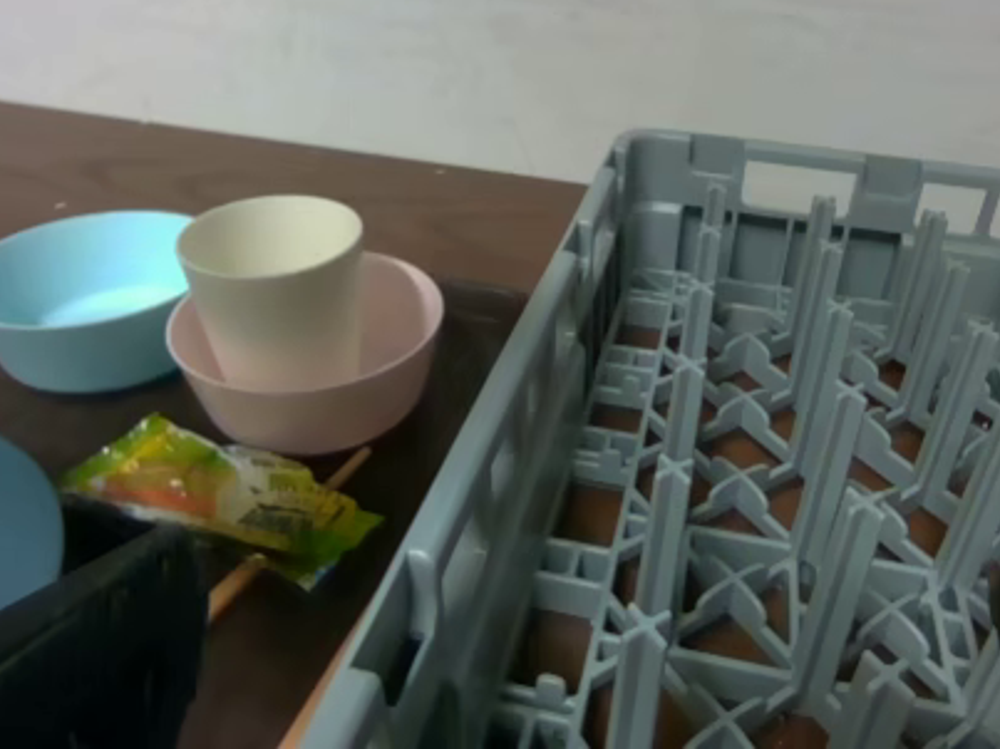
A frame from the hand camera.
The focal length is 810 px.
Along the image's vertical axis, the pale-pink bowl at pixel 321,417 is displaced from the light-blue bowl at pixel 65,293 in this direction: down.
The horizontal direction the white cup at pixel 271,249 must move in the image to reach the light-blue bowl at pixel 65,293 is left.
The horizontal direction the pale-pink bowl at pixel 321,417 must move in the image to reach the light-blue bowl at pixel 65,293 is left.
In image terms, the vertical direction the pale-pink bowl at pixel 321,417 must move to reach the white cup at pixel 271,249 is up.
